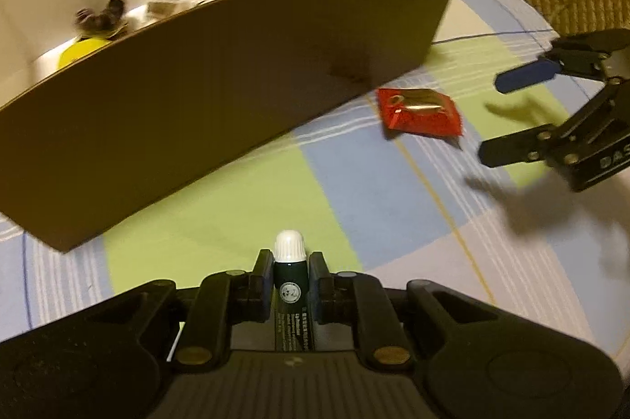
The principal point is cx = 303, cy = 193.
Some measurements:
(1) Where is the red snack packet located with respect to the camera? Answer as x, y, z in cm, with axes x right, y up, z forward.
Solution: (9.5, 4.6, 22.6)
